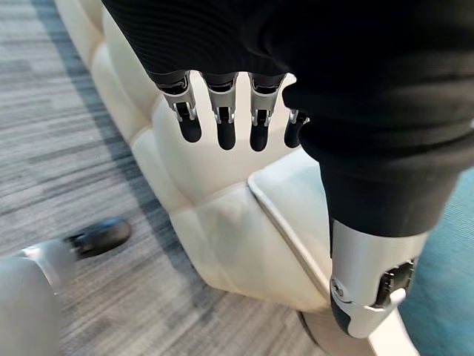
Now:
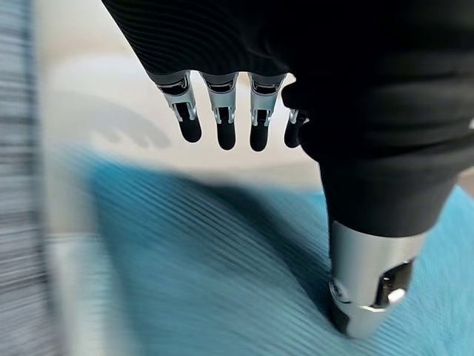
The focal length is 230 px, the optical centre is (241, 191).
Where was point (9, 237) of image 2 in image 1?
[136, 227]
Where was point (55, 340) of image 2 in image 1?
[187, 287]
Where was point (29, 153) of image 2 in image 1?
[123, 167]
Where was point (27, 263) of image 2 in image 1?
[152, 241]
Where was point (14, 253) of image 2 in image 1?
[142, 236]
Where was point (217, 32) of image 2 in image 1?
on the gripper
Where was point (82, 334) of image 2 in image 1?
[258, 225]
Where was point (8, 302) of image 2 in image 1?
[151, 269]
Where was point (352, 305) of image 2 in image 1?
on the gripper
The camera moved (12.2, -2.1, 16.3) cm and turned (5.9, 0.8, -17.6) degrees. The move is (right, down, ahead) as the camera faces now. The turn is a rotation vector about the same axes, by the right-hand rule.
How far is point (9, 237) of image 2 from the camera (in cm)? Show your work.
In image 1: (136, 227)
Lens distortion: small
Without the rotation = (136, 227) rotated by (-5.9, -0.8, 17.6) degrees = (121, 217)
Shift in x = 121 - 9 = 112 px
Pixels from centre = 121 - 241 = -120 px
Depth = (focal length * move right - pixels from centre * move ahead) / shift = (230 * 12.2 - (-120) * 16.3) / 112 = (2806 - (-1956)) / 112 = 4762 / 112 = 42.5 cm
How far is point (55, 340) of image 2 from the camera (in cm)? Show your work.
In image 1: (187, 287)
Lens distortion: small
Without the rotation = (187, 287) rotated by (-5.9, -0.8, 17.6) degrees = (149, 293)
Shift in x = 149 - 55 = 94 px
Pixels from centre = 149 - 241 = -92 px
Depth = (focal length * move right - pixels from centre * move ahead) / shift = (230 * 12.2 - (-92) * 16.3) / 94 = (2806 - (-1499.6)) / 94 = 4305.6 / 94 = 45.8 cm
